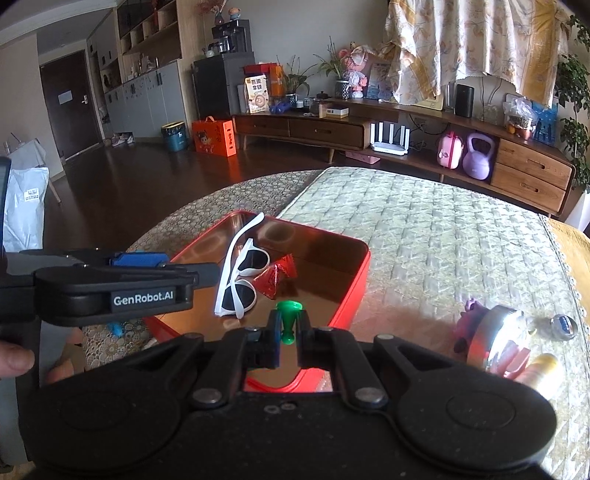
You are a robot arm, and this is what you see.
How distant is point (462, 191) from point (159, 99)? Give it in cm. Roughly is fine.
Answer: 318cm
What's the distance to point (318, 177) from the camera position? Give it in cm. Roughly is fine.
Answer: 55cm
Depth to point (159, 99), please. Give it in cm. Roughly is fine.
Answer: 253cm
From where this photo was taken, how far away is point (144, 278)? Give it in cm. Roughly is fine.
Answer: 12cm
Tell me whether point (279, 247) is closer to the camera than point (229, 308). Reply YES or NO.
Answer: NO
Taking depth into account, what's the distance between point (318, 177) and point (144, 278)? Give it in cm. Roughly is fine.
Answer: 48cm
